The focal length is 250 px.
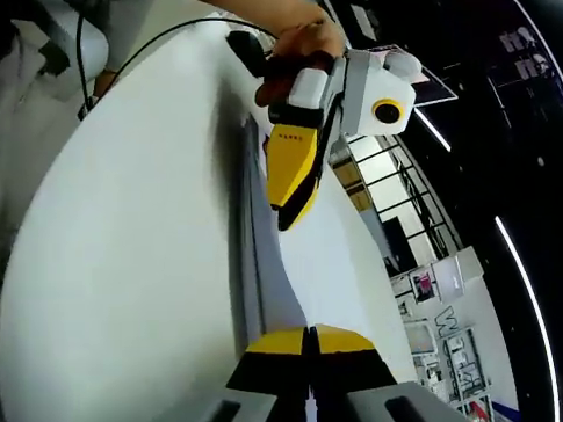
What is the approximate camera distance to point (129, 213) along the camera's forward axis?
88 mm

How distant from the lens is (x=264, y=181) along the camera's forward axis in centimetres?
17.5

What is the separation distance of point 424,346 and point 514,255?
2.27 meters

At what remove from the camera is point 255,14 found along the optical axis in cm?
19.2

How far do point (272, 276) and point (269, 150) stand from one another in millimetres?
70

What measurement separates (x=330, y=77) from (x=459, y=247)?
592.2 cm

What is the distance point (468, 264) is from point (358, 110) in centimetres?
561.8

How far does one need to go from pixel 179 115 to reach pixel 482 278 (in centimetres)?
575.5

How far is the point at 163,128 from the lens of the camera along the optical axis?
12.6 cm

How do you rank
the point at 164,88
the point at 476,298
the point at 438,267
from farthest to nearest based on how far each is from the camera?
1. the point at 476,298
2. the point at 438,267
3. the point at 164,88

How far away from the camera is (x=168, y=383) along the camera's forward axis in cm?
6.6

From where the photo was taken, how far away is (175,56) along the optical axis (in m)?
0.16

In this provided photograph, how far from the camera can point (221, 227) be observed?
14.1cm

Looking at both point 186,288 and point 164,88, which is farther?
point 164,88

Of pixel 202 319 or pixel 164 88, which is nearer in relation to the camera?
pixel 202 319

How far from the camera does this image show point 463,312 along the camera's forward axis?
3.67 m

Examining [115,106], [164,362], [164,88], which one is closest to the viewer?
[164,362]

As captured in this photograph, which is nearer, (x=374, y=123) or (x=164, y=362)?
(x=164, y=362)

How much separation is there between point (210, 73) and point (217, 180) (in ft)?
0.45

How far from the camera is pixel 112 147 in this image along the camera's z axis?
0.09m

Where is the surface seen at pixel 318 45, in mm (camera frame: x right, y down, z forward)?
(28, -145, 177)

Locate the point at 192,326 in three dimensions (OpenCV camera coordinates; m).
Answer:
(-0.039, 0.048, 0.091)

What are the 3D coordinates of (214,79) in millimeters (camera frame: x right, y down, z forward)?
(-71, -133, 216)
